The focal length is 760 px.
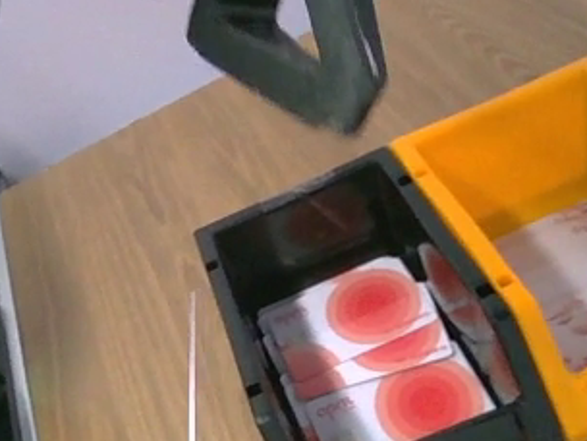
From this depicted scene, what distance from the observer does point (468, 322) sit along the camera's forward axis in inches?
14.84

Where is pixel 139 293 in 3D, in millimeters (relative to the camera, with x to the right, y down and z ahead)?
(-110, 52, 530)

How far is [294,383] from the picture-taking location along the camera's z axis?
0.417 metres

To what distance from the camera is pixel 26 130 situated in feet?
2.352

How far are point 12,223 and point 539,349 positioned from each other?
1.540ft

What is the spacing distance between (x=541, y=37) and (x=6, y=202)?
1.517 feet

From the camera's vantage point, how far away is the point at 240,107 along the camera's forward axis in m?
0.661

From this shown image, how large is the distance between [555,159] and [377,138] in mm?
149

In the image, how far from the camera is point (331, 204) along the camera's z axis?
0.442 meters

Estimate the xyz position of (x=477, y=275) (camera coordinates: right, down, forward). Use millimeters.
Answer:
(82, 26, 354)

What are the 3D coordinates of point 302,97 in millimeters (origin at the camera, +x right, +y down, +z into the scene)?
(1, -24, 155)

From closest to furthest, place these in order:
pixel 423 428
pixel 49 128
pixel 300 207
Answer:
pixel 423 428
pixel 300 207
pixel 49 128

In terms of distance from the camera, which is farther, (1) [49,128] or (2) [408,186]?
(1) [49,128]

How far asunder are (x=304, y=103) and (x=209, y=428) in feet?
1.023

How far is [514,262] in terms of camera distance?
44.7cm

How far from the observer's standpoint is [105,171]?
2.149 feet

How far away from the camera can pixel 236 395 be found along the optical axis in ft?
1.443

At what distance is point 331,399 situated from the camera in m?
0.405

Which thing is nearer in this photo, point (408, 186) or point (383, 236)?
point (408, 186)

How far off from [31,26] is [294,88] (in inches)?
22.71

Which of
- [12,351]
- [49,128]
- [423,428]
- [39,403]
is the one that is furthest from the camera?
[49,128]

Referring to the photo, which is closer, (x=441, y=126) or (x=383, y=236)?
(x=441, y=126)

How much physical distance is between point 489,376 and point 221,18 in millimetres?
263
